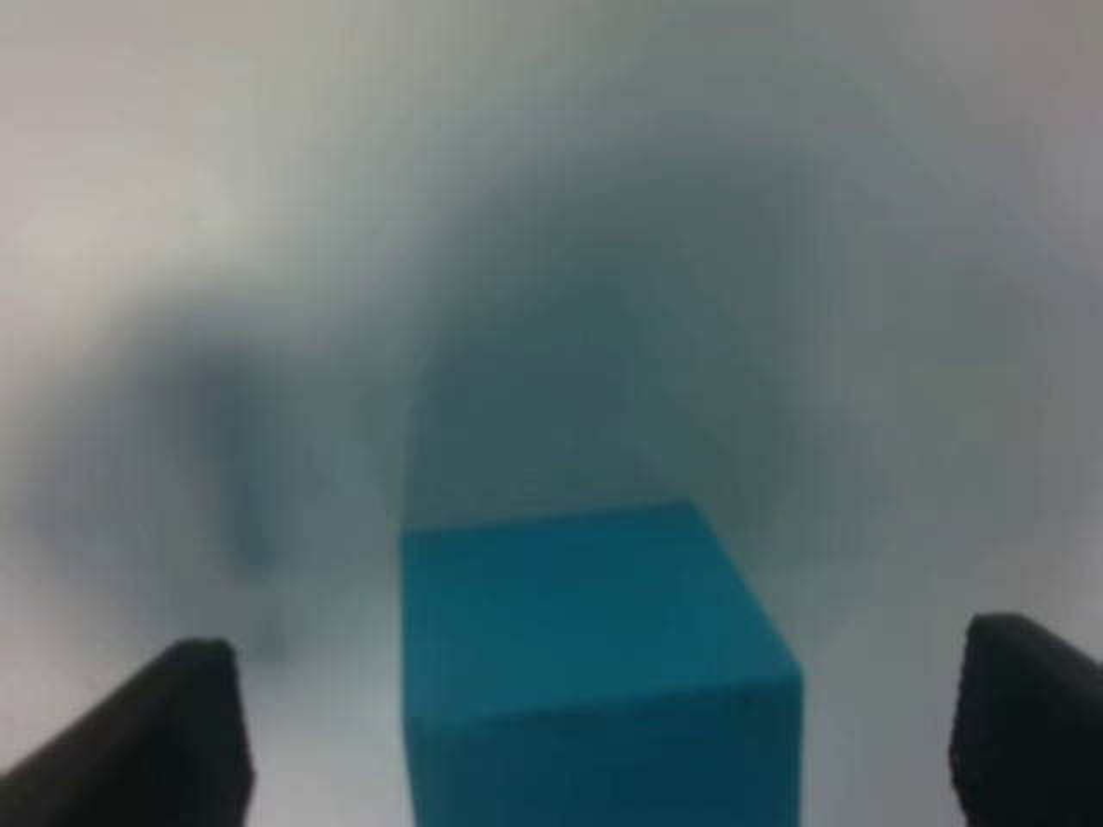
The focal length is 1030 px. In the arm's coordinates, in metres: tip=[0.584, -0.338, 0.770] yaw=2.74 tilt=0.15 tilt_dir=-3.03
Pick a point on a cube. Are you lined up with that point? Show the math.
Cube: at (595, 662)
Spot straight below the gripper: (588, 686)
Error right in the image ≈ -0.002 m
Error up in the image ≈ 0.013 m
Image right, in the arm's axes = (cos(yaw), sin(yaw)) = (cos(2.74), sin(2.74)) = (-0.920, 0.391)
Image up, in the arm's axes = (-sin(yaw), cos(yaw)) = (-0.391, -0.920)
Move = error right * image right + error up * image up = -0.002 * (-0.920, 0.391) + 0.013 * (-0.391, -0.920) = (-0.003, -0.013) m
New position = tip + move = (0.584, -0.338) + (-0.003, -0.013) = (0.581, -0.351) m
Length of the move = sqrt((-0.003)^2 + (-0.013)^2) = 0.013 m
Lined up (within 0.02 m)? 0.013 < 0.02, so yes
